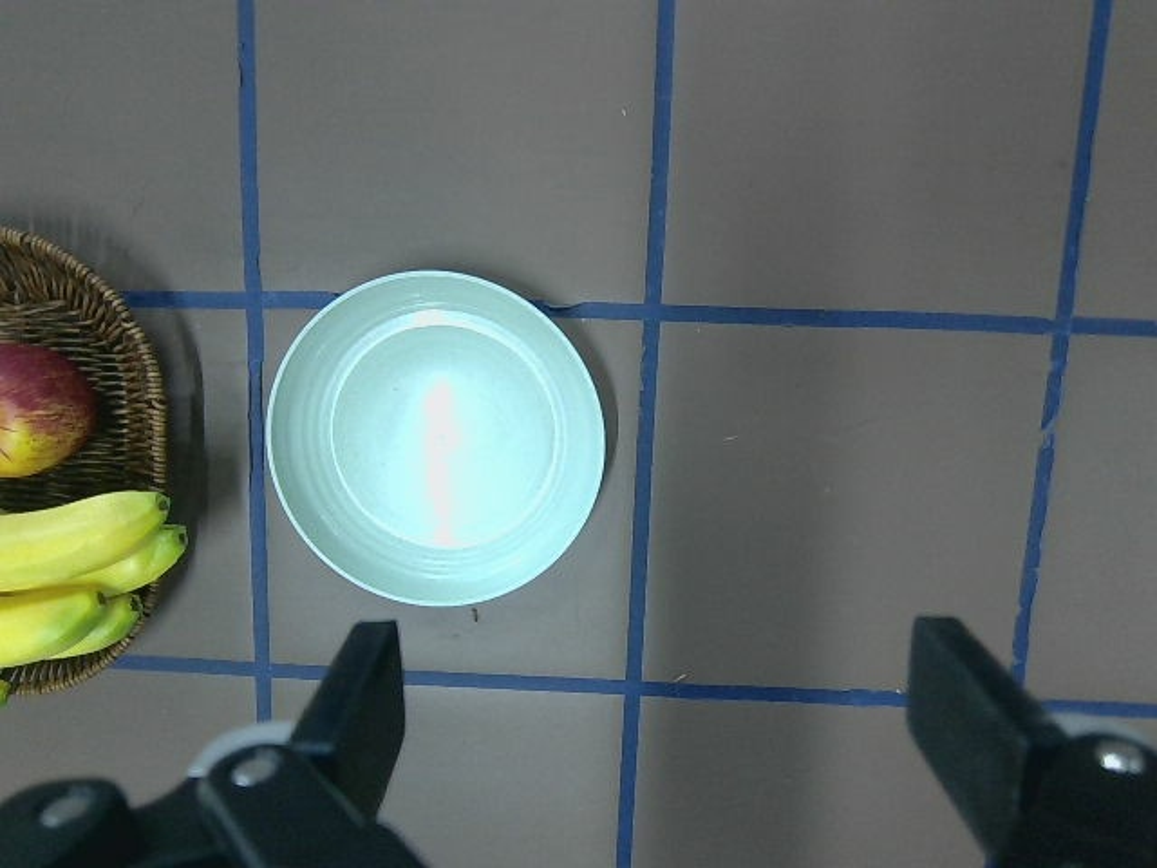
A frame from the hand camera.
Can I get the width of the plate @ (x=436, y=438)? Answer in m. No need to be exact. 0.20 m.
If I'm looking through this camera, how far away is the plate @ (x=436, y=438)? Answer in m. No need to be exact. 0.51 m.
